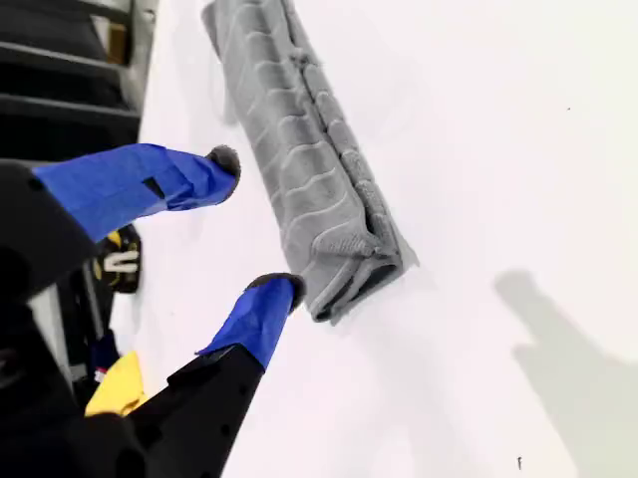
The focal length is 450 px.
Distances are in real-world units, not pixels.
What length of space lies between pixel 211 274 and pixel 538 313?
1.284 ft

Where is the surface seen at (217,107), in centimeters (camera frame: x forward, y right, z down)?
(48.3, -11.2, -14.1)

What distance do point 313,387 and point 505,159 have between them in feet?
0.735

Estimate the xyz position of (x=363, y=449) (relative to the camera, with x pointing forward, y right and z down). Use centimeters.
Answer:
(30.0, 2.7, 14.0)

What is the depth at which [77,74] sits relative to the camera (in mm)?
2627

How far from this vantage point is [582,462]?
0.616 ft

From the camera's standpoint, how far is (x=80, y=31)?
8.628 feet

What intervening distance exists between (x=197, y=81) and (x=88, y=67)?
8.401 feet

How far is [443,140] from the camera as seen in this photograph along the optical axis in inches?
9.45

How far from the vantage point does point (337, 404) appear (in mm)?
323

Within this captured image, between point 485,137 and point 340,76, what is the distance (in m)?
0.127

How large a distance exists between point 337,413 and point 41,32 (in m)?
2.942

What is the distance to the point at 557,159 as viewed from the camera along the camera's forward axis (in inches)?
7.61

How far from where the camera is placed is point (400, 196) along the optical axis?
0.874 ft

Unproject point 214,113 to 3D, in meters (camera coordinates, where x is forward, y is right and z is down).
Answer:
(0.490, -0.117, -0.137)

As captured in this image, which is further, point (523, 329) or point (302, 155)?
point (302, 155)

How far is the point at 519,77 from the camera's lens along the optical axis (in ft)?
0.672

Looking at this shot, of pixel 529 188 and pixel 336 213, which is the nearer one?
pixel 529 188

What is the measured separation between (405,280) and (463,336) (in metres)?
0.048

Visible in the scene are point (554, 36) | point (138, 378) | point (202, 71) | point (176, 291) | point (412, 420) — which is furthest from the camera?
point (138, 378)

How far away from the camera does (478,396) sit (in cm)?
22.8

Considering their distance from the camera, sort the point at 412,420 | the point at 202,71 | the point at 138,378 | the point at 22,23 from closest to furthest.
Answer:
the point at 412,420 → the point at 202,71 → the point at 138,378 → the point at 22,23

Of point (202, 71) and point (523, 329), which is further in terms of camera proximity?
point (202, 71)
